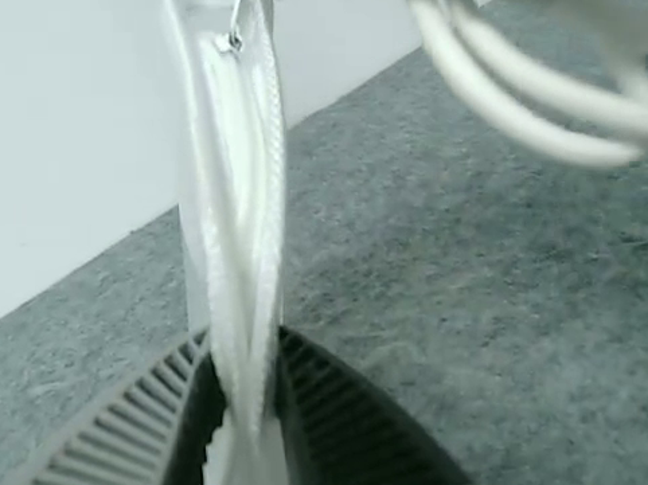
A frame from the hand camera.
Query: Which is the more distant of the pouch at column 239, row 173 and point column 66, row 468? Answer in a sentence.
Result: When the pouch at column 239, row 173 and point column 66, row 468 are compared by camera distance, the farther is the pouch at column 239, row 173.
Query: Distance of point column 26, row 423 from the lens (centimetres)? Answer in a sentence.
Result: Seen from the camera, point column 26, row 423 lies at a depth of 35.1 cm.
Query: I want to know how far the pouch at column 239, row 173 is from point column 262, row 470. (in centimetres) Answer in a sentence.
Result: The estimated distance from point column 262, row 470 to the pouch at column 239, row 173 is 6.0 cm.
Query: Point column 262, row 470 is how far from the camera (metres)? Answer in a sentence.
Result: Point column 262, row 470 sits 0.119 m from the camera.
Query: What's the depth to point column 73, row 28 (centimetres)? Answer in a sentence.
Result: From the viewpoint of this photo, point column 73, row 28 is 40.9 cm away.
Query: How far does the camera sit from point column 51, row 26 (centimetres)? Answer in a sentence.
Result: Point column 51, row 26 is at a depth of 40.0 cm.
